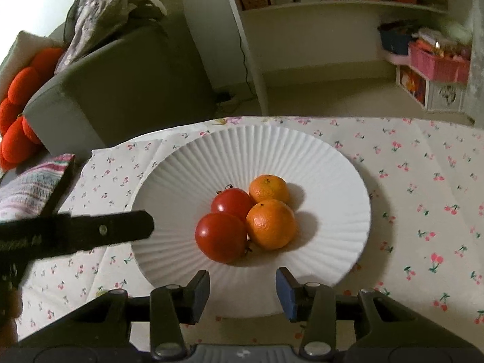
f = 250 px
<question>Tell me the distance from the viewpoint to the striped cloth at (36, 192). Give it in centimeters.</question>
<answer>36.1 cm</answer>
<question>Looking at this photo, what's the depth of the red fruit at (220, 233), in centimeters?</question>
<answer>18.8 cm</answer>
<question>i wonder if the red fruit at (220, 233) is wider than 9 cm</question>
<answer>no</answer>
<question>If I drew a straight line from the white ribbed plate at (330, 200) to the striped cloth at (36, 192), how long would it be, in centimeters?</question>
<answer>49.5 cm</answer>
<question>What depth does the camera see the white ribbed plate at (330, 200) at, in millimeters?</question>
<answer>215 mm</answer>
